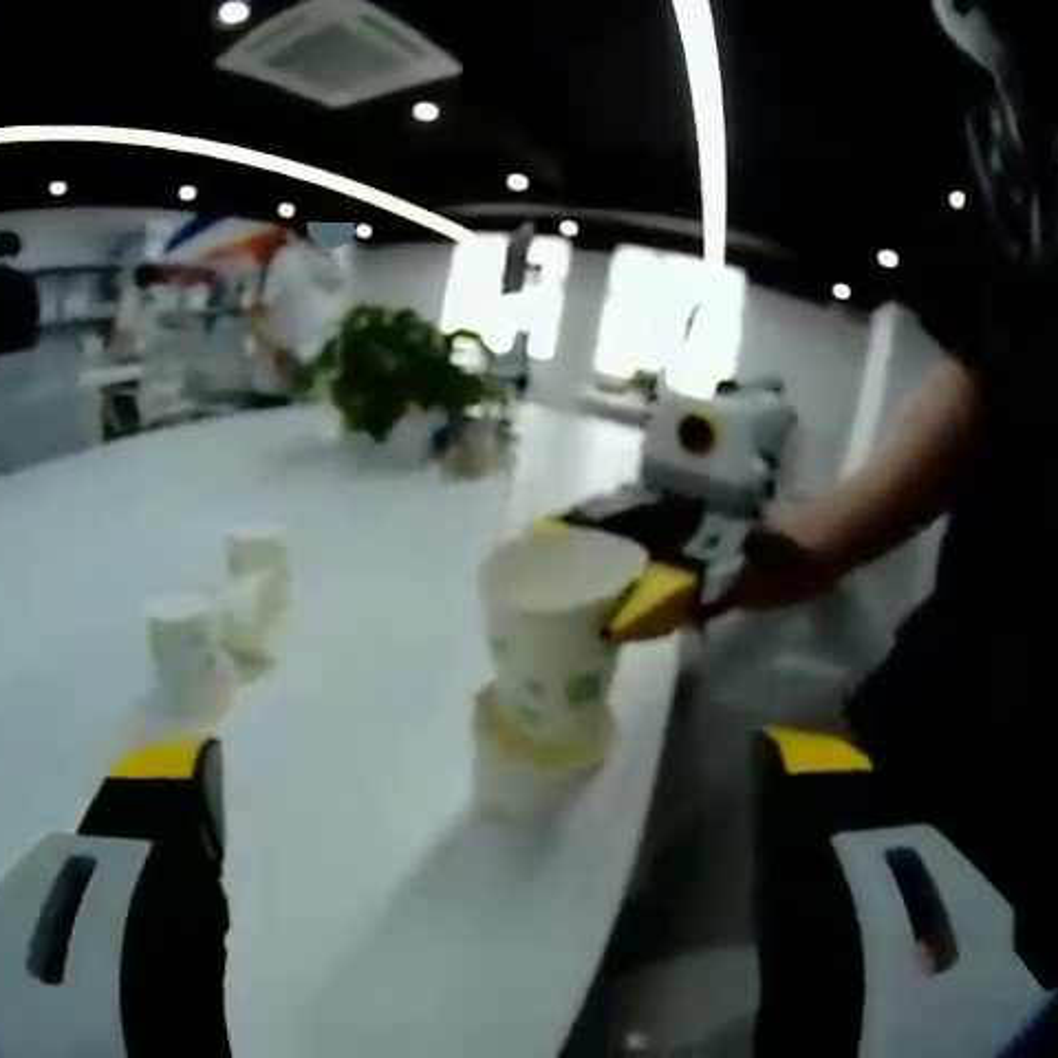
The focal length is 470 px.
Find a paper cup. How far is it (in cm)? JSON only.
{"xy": [552, 585], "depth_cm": 18.2}
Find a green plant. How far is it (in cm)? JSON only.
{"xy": [386, 369], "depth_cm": 73.8}
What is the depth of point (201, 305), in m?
4.045
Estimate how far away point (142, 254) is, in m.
3.310
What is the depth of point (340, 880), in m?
0.197
